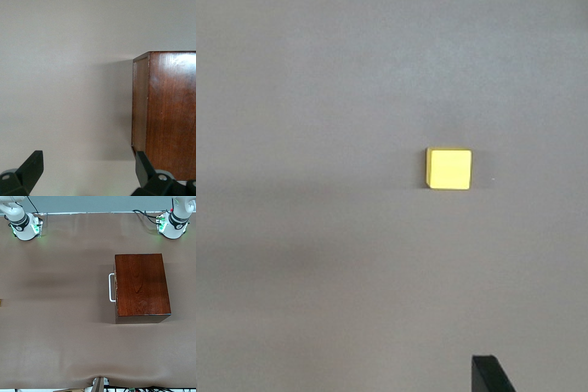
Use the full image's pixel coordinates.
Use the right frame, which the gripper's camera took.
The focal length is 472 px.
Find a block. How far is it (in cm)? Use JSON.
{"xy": [448, 169], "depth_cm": 59.6}
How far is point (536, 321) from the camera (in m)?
0.677
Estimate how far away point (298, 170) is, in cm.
64.4
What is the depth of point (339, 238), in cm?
66.0
